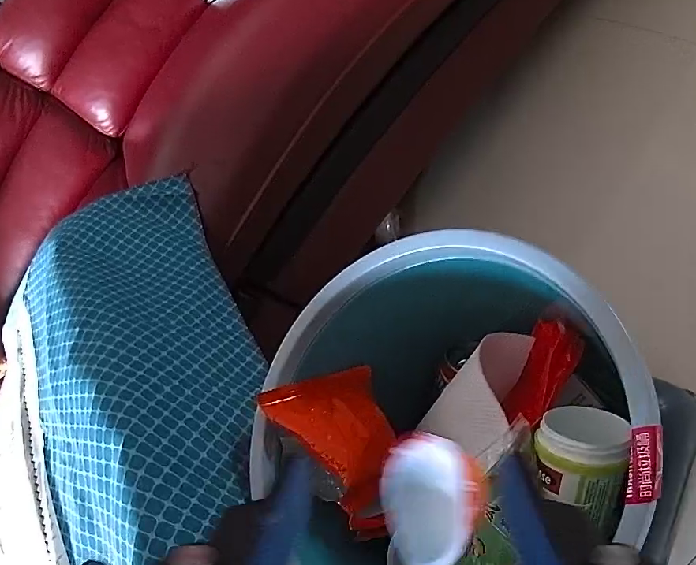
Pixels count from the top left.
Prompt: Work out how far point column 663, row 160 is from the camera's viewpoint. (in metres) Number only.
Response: 0.602

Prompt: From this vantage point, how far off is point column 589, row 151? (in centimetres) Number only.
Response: 68.7

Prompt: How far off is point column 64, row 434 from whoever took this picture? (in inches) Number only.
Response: 13.3

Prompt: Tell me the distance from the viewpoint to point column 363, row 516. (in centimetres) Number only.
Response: 27.2

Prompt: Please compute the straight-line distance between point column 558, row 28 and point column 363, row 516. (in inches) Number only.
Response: 37.2

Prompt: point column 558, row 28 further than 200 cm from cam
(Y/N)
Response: N

